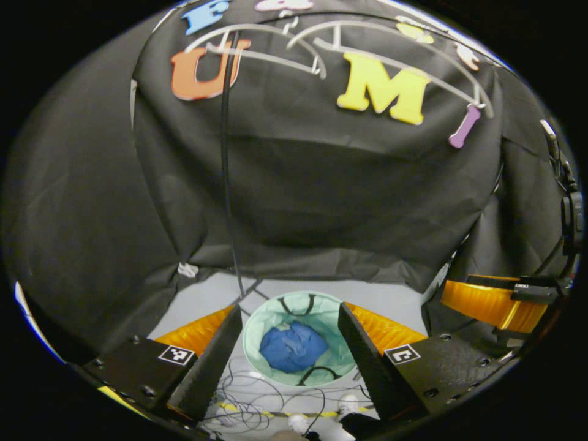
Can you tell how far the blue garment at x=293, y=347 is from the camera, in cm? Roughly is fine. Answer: It's 41 centimetres away.
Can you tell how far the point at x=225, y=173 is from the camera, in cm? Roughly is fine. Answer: It's 45 centimetres away.
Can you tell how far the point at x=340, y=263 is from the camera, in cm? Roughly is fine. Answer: It's 94 centimetres away.
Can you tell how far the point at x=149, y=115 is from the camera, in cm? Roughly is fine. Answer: It's 46 centimetres away.
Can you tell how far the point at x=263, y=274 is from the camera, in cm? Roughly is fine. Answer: It's 106 centimetres away.
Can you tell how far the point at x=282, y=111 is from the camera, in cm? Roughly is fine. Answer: It's 51 centimetres away.
